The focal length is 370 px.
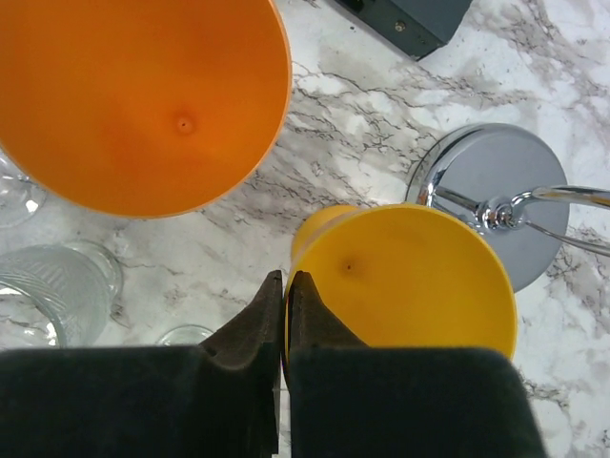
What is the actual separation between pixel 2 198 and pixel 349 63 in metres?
0.257

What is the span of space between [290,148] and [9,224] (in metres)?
0.197

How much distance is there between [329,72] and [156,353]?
27.6 centimetres

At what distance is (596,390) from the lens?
37.7cm

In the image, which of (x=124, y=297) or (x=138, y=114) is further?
(x=124, y=297)

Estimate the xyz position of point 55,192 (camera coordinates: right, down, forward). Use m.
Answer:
(-0.069, -0.011, 0.101)

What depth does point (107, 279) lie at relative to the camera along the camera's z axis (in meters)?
0.223

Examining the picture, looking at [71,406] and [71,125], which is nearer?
[71,406]

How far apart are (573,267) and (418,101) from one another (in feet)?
0.723

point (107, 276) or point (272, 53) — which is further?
point (107, 276)

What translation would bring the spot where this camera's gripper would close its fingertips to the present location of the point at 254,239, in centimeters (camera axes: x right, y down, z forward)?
(-3.5, -1.4, 13.3)

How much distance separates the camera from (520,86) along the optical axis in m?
0.312

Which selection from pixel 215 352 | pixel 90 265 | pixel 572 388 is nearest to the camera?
pixel 215 352

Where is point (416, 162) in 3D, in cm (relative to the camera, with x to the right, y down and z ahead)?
(8.7, -5.6, 30.1)

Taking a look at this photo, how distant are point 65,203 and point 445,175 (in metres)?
0.277

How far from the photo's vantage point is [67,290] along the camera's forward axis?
0.176m

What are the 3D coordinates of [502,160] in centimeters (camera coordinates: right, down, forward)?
(15.5, -5.7, 29.6)

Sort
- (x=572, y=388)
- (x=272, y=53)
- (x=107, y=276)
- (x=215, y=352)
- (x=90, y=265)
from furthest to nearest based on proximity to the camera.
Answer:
(x=572, y=388) > (x=107, y=276) > (x=90, y=265) > (x=272, y=53) > (x=215, y=352)

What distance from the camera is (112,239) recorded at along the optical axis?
0.260 meters

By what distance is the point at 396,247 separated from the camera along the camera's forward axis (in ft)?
0.580

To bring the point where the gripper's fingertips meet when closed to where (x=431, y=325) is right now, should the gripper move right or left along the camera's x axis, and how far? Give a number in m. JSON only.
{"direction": "right", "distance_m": 0.061}

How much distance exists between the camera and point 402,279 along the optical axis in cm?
18.0

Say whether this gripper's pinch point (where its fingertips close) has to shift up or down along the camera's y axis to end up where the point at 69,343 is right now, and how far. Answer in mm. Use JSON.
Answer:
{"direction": "down", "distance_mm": 28}

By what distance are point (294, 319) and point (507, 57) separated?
31.6 centimetres

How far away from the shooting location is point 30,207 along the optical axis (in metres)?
0.247

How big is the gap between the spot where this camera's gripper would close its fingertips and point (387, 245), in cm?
5.5

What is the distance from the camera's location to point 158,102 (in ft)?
0.630
